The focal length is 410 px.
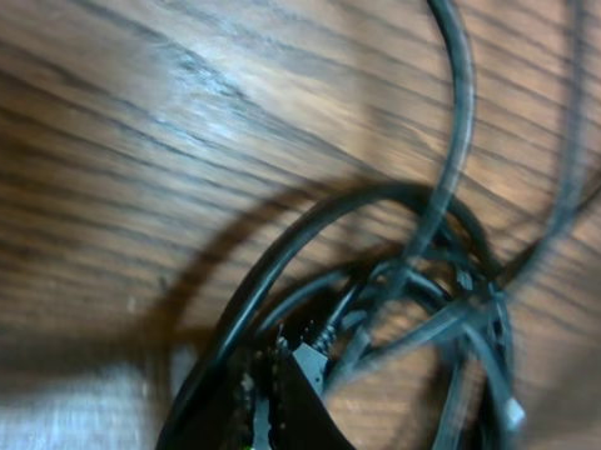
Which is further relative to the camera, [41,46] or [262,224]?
[262,224]

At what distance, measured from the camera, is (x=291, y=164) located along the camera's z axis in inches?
4.02

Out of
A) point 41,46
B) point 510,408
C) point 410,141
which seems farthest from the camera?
point 510,408

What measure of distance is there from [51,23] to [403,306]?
11.8 centimetres

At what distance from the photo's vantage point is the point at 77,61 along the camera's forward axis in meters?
0.08

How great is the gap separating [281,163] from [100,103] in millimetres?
43

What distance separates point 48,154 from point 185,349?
0.06 m

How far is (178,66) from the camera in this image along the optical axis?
0.278 ft

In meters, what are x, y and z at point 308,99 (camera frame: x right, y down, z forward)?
(0.002, -0.031, 0.100)

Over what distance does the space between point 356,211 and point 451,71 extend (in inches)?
1.93

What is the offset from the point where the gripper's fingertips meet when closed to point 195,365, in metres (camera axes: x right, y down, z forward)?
(-0.018, 0.002, 0.006)

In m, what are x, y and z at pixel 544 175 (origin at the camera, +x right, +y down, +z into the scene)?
(0.085, -0.017, 0.149)

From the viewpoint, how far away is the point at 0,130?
72mm

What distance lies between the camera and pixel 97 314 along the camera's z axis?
8.8cm

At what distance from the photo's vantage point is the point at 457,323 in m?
0.14

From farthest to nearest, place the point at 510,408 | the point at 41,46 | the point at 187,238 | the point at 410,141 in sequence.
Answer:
the point at 510,408, the point at 410,141, the point at 187,238, the point at 41,46

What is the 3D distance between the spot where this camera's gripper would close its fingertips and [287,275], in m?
0.03

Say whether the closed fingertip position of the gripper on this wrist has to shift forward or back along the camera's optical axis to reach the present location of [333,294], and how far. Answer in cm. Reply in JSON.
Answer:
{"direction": "forward", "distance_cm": 2.3}

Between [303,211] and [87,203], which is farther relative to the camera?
[303,211]

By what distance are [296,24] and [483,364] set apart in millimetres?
136

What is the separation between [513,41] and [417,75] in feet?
0.13

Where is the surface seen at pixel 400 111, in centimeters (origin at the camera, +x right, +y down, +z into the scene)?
(2.7, -3.1, 11.4)

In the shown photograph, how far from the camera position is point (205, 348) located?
0.10 metres

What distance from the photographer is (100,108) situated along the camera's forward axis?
79mm

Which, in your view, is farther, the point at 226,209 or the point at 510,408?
the point at 510,408

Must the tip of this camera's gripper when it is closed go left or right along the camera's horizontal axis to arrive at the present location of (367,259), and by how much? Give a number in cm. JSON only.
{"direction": "right", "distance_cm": 2.8}

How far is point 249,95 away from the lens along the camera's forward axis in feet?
0.31
